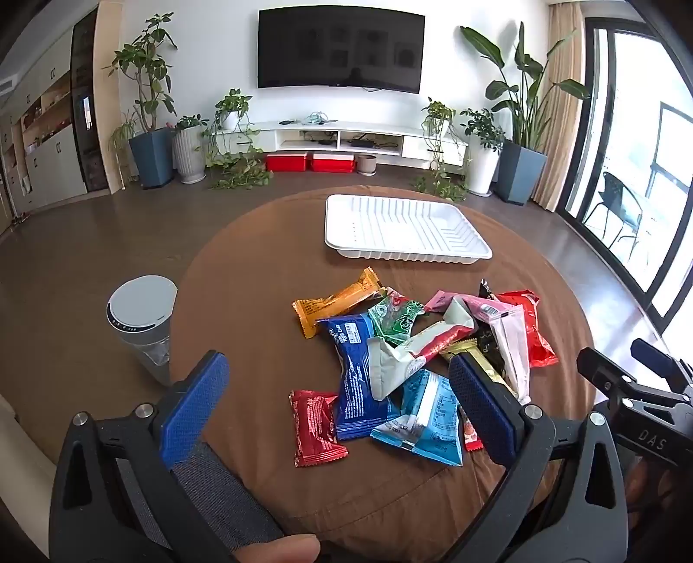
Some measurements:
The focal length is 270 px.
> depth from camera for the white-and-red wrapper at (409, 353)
Estimated at 0.24 m.
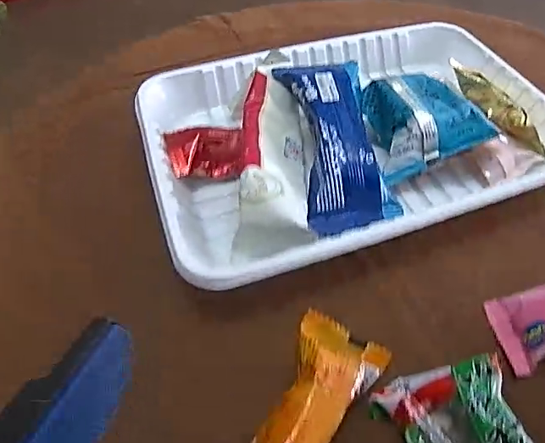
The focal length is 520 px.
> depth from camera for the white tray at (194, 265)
Estimated at 0.27 m.
